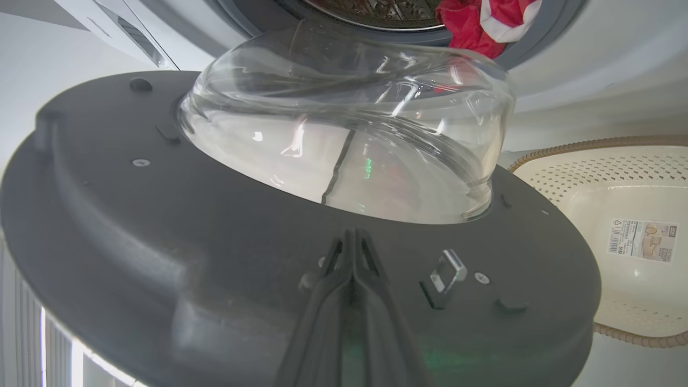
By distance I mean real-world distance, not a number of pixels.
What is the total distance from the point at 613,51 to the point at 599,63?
0.020 metres

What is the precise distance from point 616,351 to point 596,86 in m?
0.384

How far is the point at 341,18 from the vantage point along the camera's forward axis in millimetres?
381

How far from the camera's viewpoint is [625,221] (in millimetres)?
367

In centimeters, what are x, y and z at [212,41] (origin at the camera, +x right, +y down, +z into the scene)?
(-16.3, -18.8, 31.4)

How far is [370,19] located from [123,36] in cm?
34.0

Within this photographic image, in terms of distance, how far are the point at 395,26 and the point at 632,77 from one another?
29.7 cm

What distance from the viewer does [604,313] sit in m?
0.316

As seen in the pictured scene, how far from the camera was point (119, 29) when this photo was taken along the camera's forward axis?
0.302m

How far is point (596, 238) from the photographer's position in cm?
40.0

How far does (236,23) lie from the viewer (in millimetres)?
273

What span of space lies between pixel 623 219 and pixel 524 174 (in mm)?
146

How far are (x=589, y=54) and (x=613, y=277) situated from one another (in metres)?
0.355

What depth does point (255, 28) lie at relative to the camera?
27.9 centimetres

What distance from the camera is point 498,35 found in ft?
0.785

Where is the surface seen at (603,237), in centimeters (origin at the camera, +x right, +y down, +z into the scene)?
(40.4, 6.8, 39.2)

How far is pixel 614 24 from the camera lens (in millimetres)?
160

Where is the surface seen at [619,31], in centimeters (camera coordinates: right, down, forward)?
(18.7, -11.1, 16.4)
